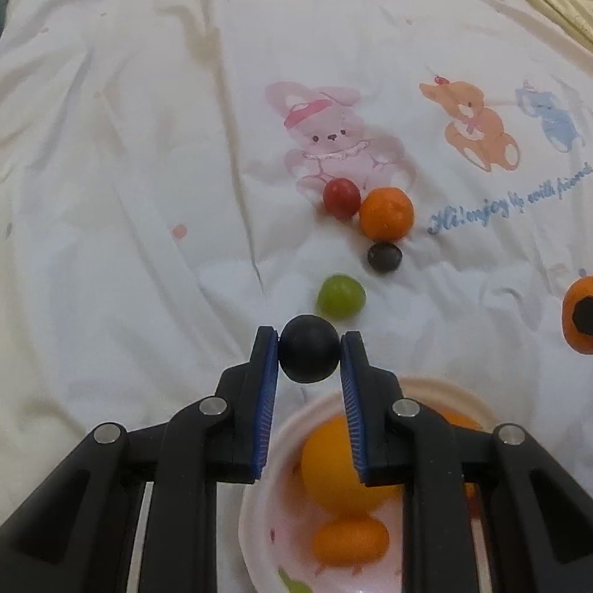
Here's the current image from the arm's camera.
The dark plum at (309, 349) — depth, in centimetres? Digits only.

11.9

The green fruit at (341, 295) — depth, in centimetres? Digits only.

23.1

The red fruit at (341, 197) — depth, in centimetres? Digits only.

26.9

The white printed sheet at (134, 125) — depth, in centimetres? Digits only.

26.8

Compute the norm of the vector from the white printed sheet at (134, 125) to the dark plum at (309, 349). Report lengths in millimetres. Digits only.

257

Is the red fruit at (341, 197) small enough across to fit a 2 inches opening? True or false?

True

